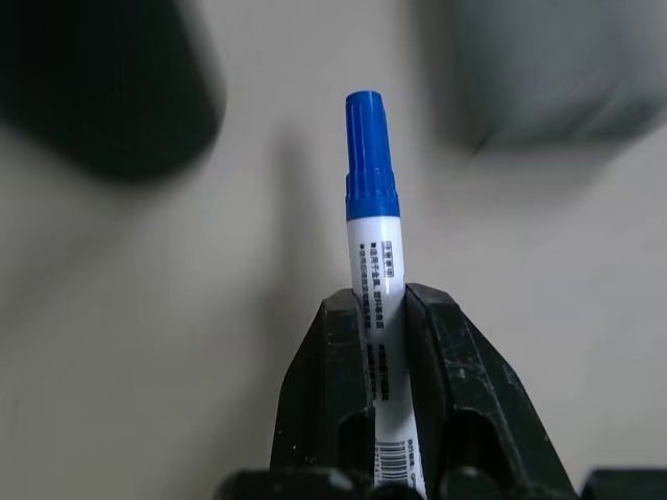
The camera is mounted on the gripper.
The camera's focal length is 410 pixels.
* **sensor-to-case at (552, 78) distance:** 12.0 centimetres
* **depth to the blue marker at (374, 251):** 9.3 centimetres
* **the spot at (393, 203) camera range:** 9.6 centimetres
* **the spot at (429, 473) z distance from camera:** 6.9 centimetres
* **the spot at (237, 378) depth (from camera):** 11.9 centimetres
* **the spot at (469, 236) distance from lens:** 12.7 centimetres
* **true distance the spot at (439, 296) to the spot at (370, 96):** 5.0 centimetres
